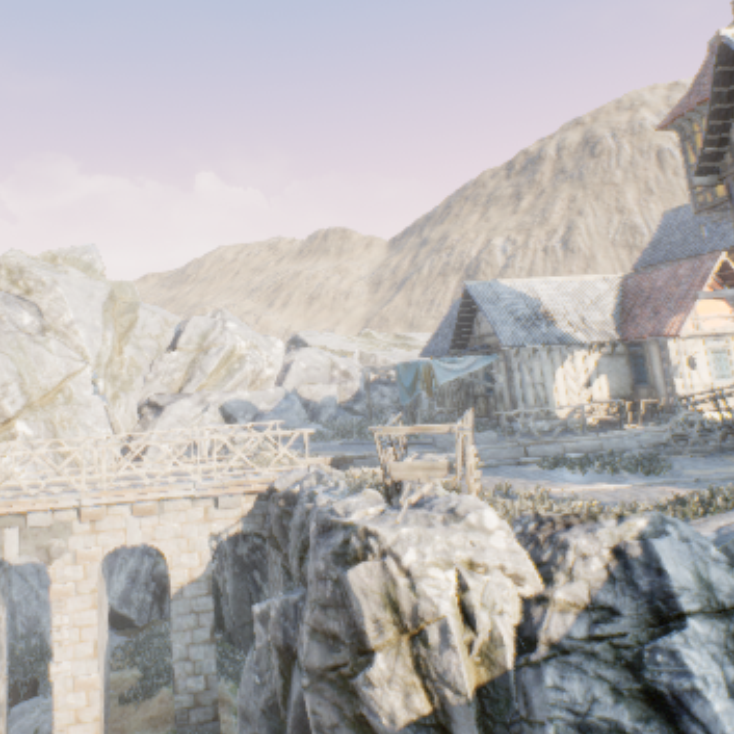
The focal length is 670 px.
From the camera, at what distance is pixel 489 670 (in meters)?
10.4

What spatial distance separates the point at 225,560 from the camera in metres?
22.8

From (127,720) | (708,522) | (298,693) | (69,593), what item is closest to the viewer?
(708,522)

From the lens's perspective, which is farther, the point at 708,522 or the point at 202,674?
the point at 202,674

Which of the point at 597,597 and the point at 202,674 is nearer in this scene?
the point at 597,597

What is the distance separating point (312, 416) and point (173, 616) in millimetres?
21732

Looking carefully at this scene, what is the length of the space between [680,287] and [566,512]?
19.3 meters

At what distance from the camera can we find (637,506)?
13015 mm

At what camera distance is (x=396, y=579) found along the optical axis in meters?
11.1

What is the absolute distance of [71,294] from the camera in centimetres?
3740

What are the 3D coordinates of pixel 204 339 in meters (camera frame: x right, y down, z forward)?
(-10.30, -1.79, 40.65)

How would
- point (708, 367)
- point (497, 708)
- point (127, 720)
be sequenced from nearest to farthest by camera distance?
1. point (497, 708)
2. point (127, 720)
3. point (708, 367)

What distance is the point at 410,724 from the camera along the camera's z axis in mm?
10898

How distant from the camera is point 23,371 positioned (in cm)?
3273

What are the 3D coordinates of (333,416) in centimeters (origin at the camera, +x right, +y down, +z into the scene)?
(-226, 260, 3944)

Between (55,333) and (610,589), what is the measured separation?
33.2 metres

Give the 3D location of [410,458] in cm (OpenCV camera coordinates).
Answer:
(76, 181, 1505)

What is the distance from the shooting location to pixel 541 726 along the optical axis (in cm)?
953

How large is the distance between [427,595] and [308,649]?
336cm

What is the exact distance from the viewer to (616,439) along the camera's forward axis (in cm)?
2507

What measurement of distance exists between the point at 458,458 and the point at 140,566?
70.4 feet

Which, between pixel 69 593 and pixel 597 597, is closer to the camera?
pixel 597 597

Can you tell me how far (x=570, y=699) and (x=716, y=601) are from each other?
7.50 ft
